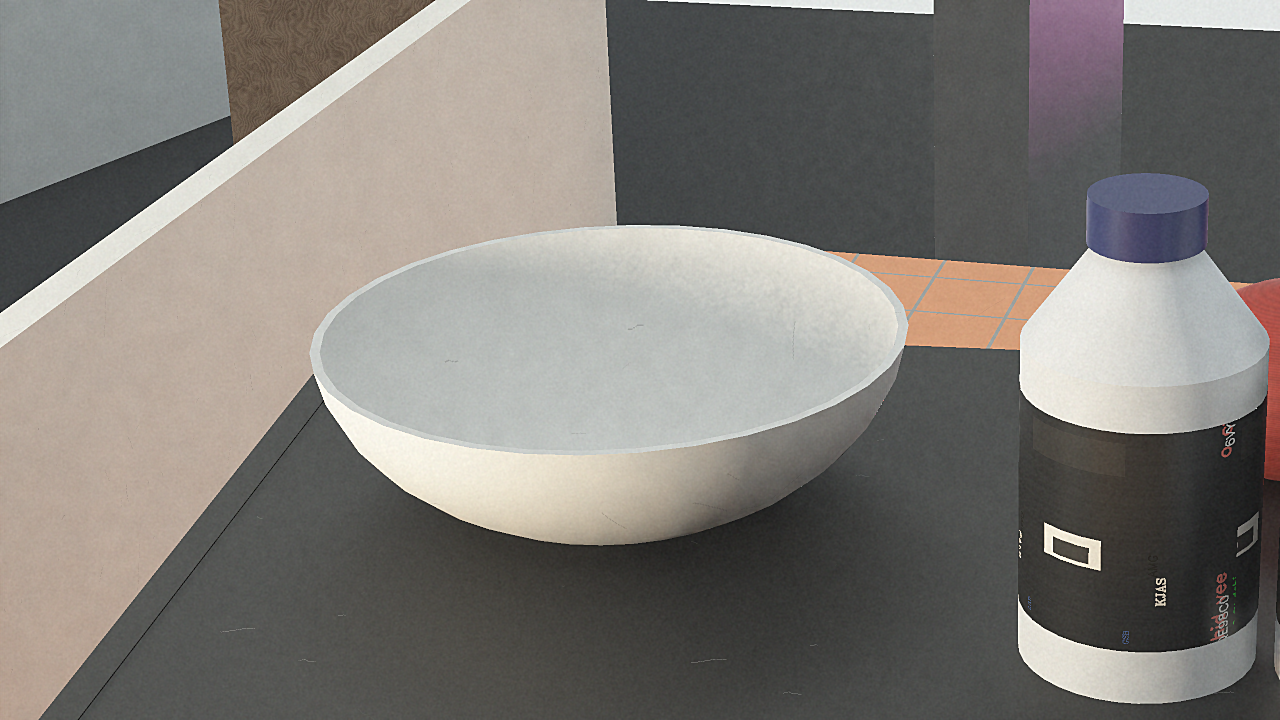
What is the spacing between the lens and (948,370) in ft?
3.078

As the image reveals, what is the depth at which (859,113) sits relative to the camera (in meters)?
4.832

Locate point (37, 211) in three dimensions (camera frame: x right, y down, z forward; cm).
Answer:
(-96.1, -23.7, 456.3)

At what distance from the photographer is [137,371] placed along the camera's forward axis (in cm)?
128.5

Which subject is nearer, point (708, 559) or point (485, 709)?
point (485, 709)

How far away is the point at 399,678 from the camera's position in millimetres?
765

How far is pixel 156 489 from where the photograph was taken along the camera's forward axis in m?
1.312

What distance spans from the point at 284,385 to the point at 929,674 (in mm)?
728

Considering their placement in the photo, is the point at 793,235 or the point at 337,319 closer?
the point at 337,319

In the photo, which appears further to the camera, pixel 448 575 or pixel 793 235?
pixel 793 235

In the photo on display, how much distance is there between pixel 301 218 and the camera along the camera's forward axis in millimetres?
1435

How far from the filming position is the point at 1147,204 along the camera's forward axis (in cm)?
70.6

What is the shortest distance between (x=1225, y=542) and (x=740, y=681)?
0.431 ft

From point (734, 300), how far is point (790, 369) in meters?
0.035

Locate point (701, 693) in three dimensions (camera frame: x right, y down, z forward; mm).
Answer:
(16, 87, 750)

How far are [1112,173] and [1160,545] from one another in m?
3.574

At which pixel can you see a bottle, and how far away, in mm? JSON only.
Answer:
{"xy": [1141, 458], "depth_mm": 708}

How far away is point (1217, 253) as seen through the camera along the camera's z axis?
13.649 feet
